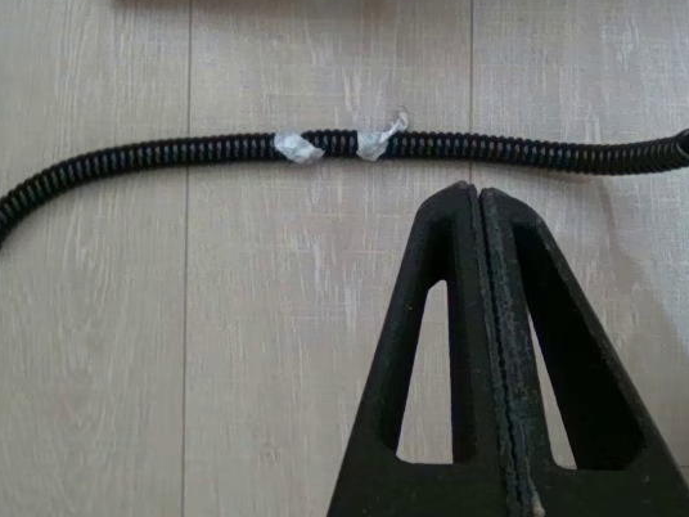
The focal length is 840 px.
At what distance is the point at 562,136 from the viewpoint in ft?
2.028

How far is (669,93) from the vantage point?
0.613m

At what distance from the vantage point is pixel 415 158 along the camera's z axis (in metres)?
0.617

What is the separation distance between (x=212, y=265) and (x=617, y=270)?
30.3 centimetres

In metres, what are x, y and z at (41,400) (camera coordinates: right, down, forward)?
(-0.225, 0.106, 0.644)

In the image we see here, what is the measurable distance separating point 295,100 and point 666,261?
0.998 feet

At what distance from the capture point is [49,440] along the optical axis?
64.4 centimetres

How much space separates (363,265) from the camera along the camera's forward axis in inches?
24.65

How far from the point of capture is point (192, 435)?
2.085ft

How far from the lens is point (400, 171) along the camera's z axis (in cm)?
62.4

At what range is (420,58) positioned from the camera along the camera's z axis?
0.626 metres

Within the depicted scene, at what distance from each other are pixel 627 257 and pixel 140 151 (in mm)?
370

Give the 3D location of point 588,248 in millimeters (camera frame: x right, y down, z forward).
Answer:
(183, -7, 614)

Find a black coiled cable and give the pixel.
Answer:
[338,148]

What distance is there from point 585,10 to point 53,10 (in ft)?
1.320
